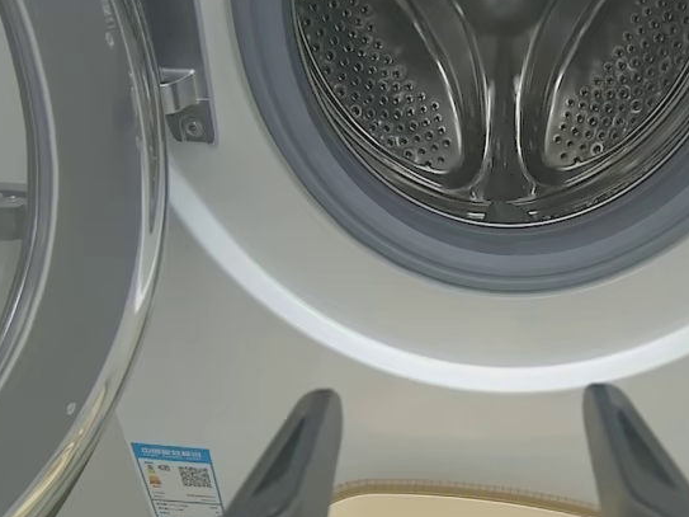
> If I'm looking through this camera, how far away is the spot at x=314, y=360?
Approximately 46.0cm.
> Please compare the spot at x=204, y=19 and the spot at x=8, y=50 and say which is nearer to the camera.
The spot at x=8, y=50 is the nearer one.
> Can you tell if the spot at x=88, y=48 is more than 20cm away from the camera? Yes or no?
Yes.
